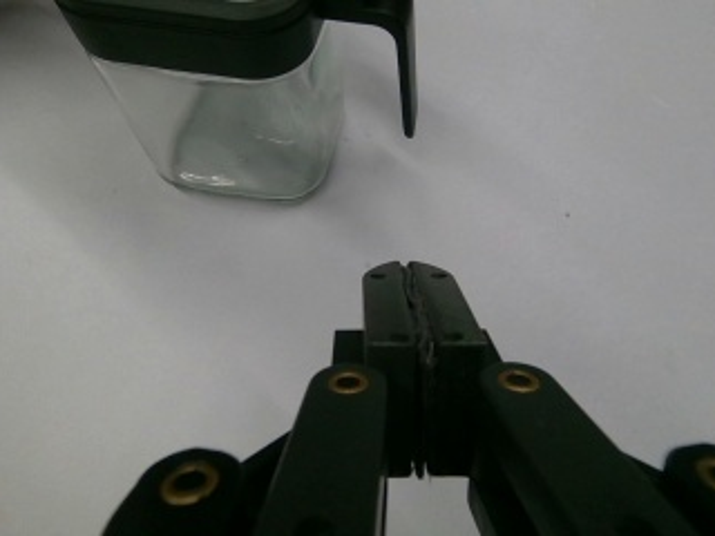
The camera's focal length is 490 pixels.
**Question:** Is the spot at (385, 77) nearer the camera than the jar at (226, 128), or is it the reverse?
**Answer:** The jar at (226, 128).

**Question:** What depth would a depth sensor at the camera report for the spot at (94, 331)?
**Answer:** 17.6 cm.

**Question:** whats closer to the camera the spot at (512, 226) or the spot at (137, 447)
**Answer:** The spot at (137, 447).

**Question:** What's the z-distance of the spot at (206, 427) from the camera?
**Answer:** 16.1 cm.

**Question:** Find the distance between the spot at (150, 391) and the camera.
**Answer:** 16.6 cm.

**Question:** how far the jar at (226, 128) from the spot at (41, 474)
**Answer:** 12.8 cm.

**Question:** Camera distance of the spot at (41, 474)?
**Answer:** 15.5 cm.

